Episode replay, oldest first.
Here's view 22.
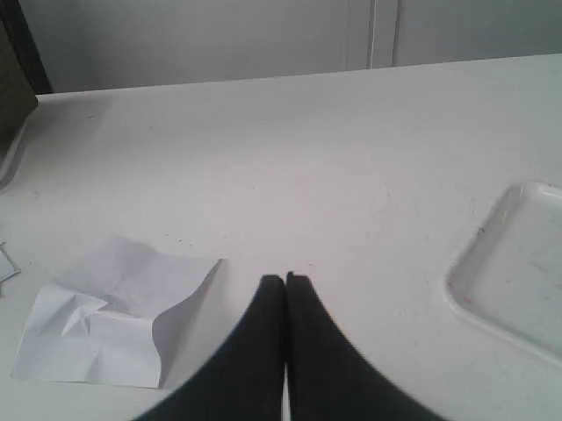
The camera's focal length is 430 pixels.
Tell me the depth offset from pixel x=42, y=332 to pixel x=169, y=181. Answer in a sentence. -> My estimate is 16.7 centimetres.
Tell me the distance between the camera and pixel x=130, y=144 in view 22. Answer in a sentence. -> I'd estimate 54.4 centimetres.
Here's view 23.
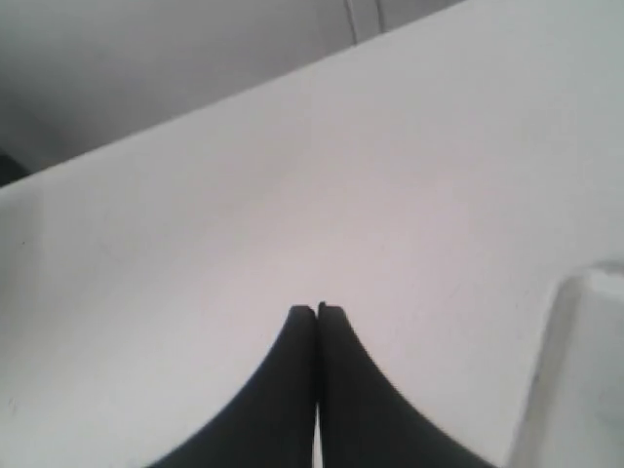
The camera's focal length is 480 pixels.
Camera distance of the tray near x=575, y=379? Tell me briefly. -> Somewhere near 33.9 centimetres.
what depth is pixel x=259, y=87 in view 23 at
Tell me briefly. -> About 58.2 centimetres from the camera.
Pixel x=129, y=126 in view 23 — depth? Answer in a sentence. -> Its depth is about 108.6 centimetres.
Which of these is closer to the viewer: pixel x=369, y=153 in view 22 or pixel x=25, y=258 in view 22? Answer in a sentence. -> Pixel x=25, y=258 in view 22 is in front.
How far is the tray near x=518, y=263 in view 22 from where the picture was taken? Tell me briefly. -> Estimated at 34.4 centimetres.
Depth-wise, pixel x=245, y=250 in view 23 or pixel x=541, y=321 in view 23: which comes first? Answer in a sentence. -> Pixel x=541, y=321 in view 23 is closest.
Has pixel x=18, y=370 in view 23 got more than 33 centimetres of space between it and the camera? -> yes
